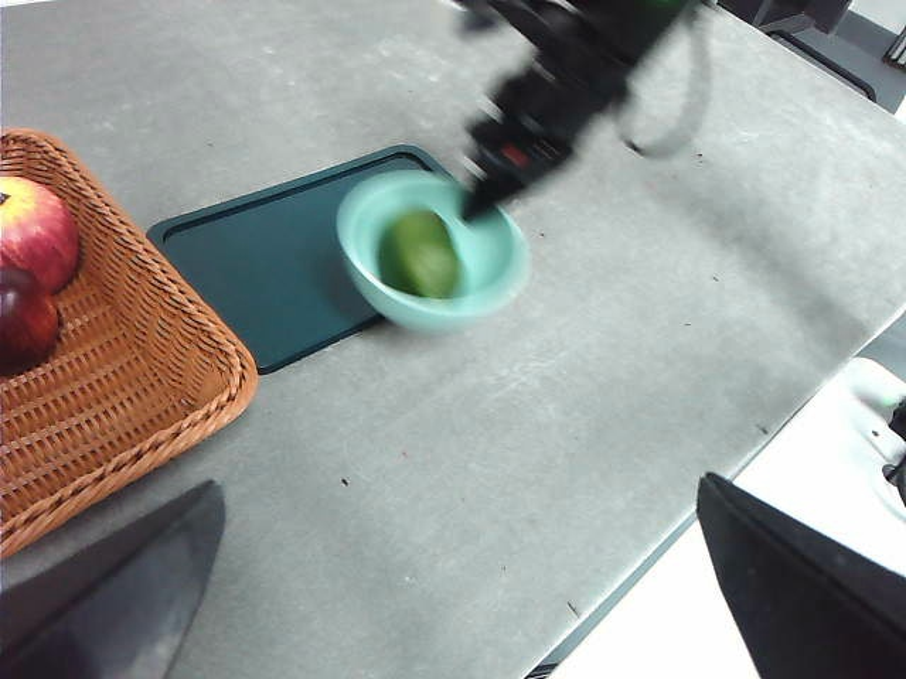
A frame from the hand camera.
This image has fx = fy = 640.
### Please tell me the depth of the wicker basket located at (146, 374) as seen from the camera.
414 mm

### In the left-right direction, how far is the wicker basket from the fingers?
204 mm left

